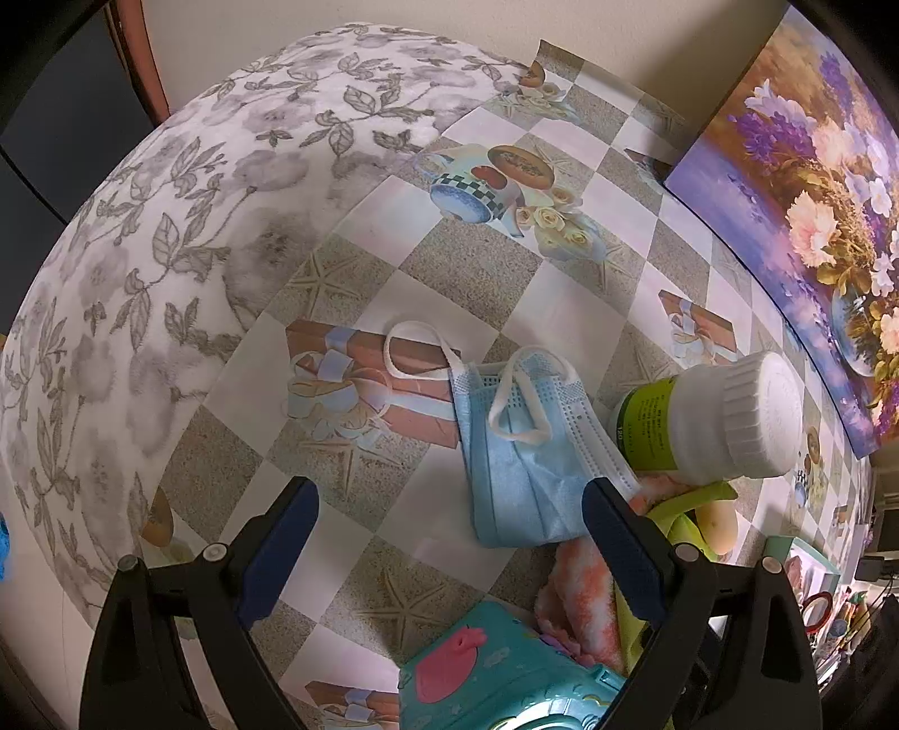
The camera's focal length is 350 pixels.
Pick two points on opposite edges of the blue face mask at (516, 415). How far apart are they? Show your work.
True size ≈ 6.4 cm
Edges: (462, 445), (580, 381)
Apparent size = √((580 − 462)² + (445 − 381)²) = 134 px
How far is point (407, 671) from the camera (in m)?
0.13
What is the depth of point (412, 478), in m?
0.16
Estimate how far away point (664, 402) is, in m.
0.13
